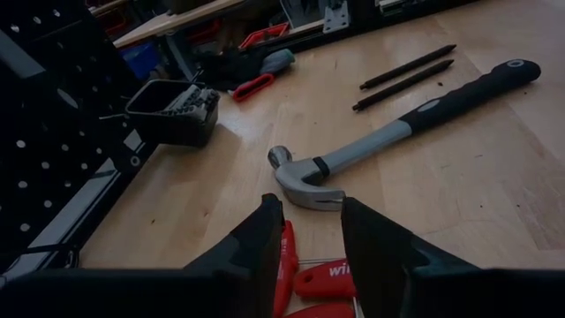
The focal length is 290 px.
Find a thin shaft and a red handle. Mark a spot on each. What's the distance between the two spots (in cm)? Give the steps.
Thin shaft: pixel (442, 65), depth: about 36.4 cm
Red handle: pixel (322, 282), depth: about 19.9 cm
Difference in the image plane: about 27.2 cm
Depth difference = 36.4 - 19.9 = 16.5 cm
Total distance = sqrt(difference in the image plane^2 + depth difference^2) = sqrt(27.2^2 + 16.5^2) = 31.8 cm
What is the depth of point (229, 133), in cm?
42.6
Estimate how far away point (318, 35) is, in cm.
57.0
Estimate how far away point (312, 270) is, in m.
0.209
